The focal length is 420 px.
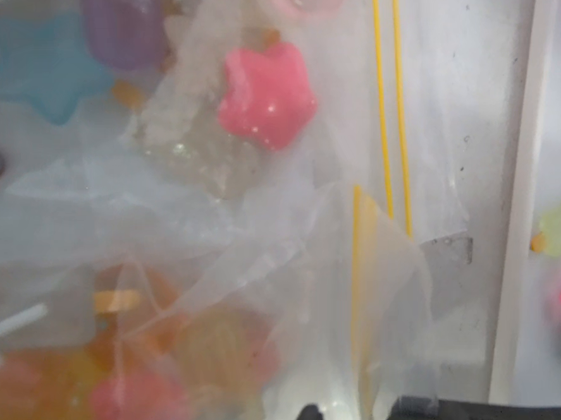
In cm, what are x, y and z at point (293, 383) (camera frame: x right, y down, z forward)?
(0.5, 4.4, 12.1)

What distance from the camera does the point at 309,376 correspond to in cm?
12.2

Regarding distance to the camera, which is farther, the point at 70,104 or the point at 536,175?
the point at 536,175

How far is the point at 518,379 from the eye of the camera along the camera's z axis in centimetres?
13.8

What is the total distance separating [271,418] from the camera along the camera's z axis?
0.120 meters

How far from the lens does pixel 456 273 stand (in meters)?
0.130

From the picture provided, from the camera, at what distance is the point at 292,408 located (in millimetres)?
122

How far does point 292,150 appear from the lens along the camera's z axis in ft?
0.357

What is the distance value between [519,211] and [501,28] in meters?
0.056

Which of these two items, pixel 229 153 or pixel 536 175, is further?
pixel 536 175

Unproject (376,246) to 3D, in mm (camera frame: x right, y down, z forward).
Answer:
(28, 10, 119)

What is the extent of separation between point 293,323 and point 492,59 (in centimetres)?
9.6

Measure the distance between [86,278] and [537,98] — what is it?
0.133 metres

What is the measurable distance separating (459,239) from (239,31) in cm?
8.5

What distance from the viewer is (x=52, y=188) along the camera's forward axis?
0.104m

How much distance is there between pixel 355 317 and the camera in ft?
0.393

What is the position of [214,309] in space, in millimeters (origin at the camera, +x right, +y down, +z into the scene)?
(-15, 23, 114)

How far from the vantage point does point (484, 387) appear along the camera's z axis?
0.448 ft

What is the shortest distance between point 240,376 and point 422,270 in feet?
0.189

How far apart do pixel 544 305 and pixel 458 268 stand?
0.040m
